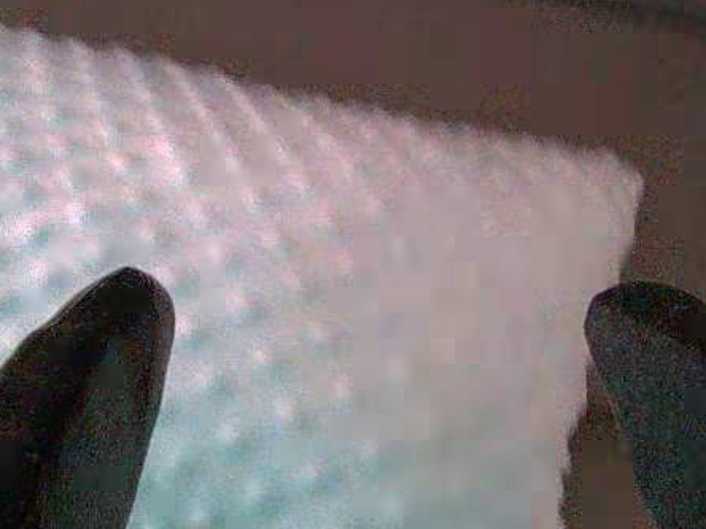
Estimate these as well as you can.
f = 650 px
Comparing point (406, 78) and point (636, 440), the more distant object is point (406, 78).
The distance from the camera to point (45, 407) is 64 millimeters.
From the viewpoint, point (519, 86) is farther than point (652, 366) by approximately 293 millimeters.
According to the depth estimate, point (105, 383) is 72 millimeters from the camera.
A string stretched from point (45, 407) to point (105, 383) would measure 9 millimeters.
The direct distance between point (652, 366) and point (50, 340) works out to 78 millimeters.
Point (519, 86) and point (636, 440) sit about 321 millimeters from each other.
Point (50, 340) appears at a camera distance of 75 millimeters.
